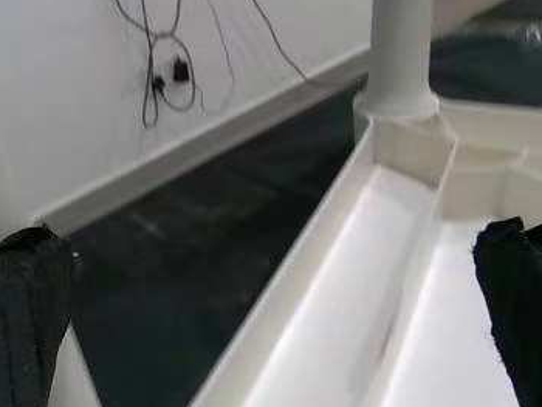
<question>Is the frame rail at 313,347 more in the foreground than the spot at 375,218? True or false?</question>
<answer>True.</answer>
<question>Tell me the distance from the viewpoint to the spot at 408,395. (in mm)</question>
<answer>238 mm.</answer>
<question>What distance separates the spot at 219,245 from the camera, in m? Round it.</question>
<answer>0.33 m.</answer>
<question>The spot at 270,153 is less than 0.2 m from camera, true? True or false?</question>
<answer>False.</answer>
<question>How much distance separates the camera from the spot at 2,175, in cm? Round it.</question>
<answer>9 cm.</answer>
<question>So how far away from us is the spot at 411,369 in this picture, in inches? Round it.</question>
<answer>10 in.</answer>
